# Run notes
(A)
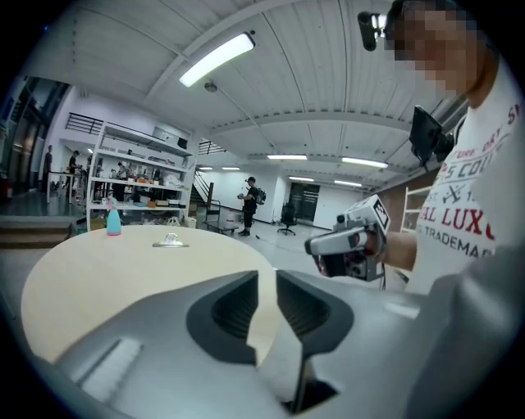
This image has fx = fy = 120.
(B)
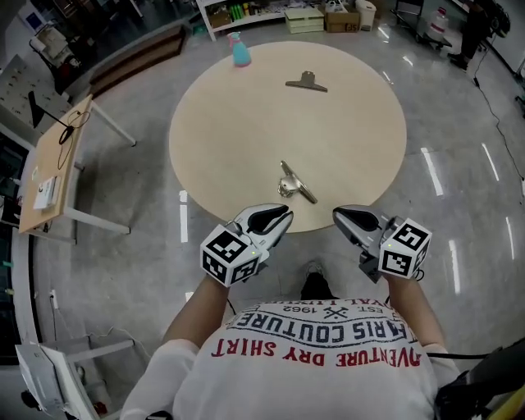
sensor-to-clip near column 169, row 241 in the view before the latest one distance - 0.517m.
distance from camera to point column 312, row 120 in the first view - 1.844m.
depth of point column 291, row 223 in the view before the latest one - 4.398m.
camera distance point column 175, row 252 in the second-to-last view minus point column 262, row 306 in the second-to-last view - 0.165m.
